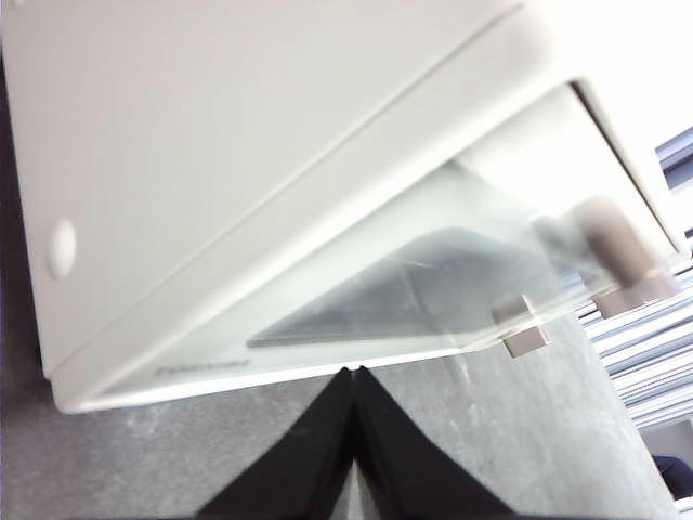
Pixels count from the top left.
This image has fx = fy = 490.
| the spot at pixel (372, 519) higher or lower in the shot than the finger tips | lower |
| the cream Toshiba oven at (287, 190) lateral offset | left: 1.5 centimetres |
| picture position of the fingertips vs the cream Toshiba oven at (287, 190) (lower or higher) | lower |
